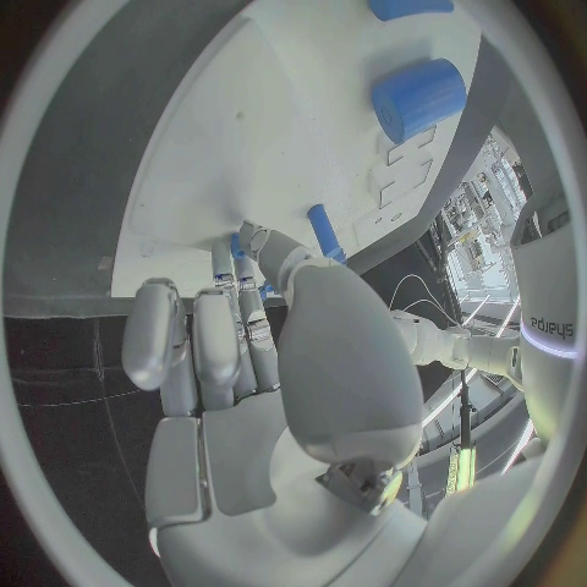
board visible? Write 1 for yes and 0 for no.
1
the depth at the peg near (323, 231)? [millimetres] Don't use digits.
One hundred thirty-seven millimetres
